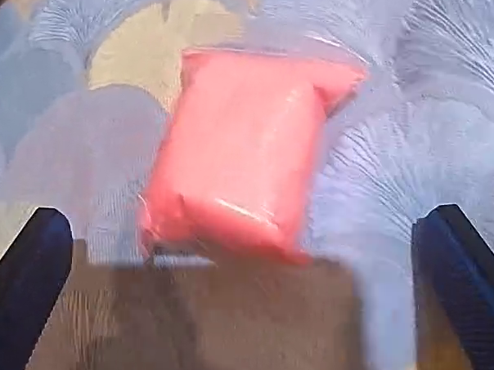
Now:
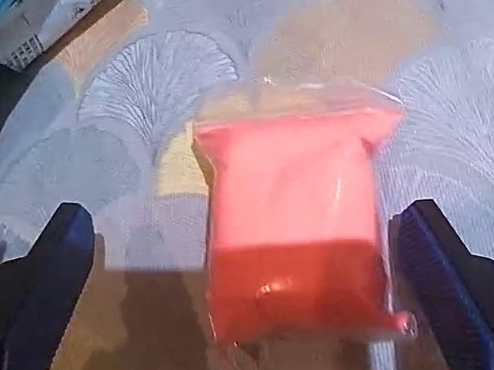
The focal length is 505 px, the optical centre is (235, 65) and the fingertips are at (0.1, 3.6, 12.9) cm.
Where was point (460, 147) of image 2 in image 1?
[331, 21]
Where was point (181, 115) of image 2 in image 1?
[107, 27]
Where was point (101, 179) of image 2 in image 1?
[46, 86]
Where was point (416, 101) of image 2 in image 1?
out of view
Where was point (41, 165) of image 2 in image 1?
out of view
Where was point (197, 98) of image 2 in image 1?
[120, 12]
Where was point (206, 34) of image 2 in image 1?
out of view
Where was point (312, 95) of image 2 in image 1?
out of view
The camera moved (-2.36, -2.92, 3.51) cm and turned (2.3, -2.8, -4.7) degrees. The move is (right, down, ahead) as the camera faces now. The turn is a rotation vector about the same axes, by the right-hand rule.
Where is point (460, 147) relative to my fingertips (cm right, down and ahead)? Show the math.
Match in image 1: (331, 21)
Lens distortion: too large to triangulate
Depth by eye ≈ 13.7 cm
Right of the camera ≈ 6.6 cm
Down from the camera ≈ 2.4 cm
Offset = (right, down, depth) − fingertips = (6.6, 2.4, 13.7) − (0.1, 3.6, 12.9) = (6.5, -1.2, 0.8) cm
Would closing now pinch that exact spot? no
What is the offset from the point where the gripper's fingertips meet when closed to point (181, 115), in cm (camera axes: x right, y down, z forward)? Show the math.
Match in image 1: (107, 27)
Lens distortion: small
Corrected for the turn = (107, 27) rotated by (-2.3, 2.8, 4.7) degrees = (136, 38)
Shift in y = 38 − 115 = -77 px
Pixels from centre = 38 − 65 = -27 px
Depth = (focal length × move down − pixels from centre × move ahead) / shift = (505 × (-2.92) − (-27) × 3.51) / (-77) = (-1474.6 − (-94.77)) / (-77) = -1379.83 / (-77) = 17.9 cm
Right of the camera = (x − centre x) × depth / focal length = (181 − 235) × 17.9 / 505 = -1.9 cm
Down from the camera = (y − centre y) × depth / focal length = (115 − 65) × 17.9 / 505 = 1.8 cm
Offset = (right, down, depth) − fingertips = (-1.9, 1.8, 17.9) − (0.1, 3.6, 12.9) = (-2.0, -1.8, 5.0) cm
Would closing now pinch that exact spot? no
